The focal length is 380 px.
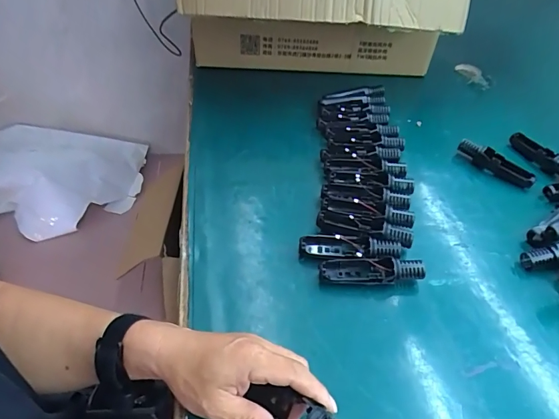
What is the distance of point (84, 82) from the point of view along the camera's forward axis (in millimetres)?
1623

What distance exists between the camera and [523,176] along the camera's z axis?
586mm

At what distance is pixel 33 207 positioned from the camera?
145.9cm

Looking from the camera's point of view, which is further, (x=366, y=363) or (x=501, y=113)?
(x=501, y=113)

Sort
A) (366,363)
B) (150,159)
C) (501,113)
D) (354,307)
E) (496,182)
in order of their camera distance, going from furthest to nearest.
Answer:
(150,159) > (501,113) > (496,182) > (354,307) > (366,363)

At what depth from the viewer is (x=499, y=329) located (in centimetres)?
41.9

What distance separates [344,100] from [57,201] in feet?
4.116

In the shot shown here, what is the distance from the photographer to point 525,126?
3.620 feet

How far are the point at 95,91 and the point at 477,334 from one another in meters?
1.699

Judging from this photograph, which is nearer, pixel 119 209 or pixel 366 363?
pixel 366 363

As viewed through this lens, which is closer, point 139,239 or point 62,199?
point 62,199

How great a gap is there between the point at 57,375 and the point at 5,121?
162.8cm

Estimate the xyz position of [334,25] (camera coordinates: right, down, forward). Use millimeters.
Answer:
(96, -323, 671)

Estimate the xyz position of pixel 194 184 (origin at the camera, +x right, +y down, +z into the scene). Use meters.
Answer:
(-0.132, -0.039, 0.593)

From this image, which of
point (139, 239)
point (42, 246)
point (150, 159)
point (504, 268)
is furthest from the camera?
point (139, 239)

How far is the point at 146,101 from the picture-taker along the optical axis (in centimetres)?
158.4

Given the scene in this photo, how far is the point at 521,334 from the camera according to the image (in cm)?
42.0

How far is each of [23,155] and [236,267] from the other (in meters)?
1.468

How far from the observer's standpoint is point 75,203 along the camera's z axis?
150.6cm

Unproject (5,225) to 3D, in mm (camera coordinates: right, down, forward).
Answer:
(-1029, 59, 1439)

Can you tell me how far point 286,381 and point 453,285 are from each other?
0.839ft

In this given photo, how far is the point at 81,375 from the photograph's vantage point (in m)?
0.360

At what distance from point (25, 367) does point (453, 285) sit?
0.461m
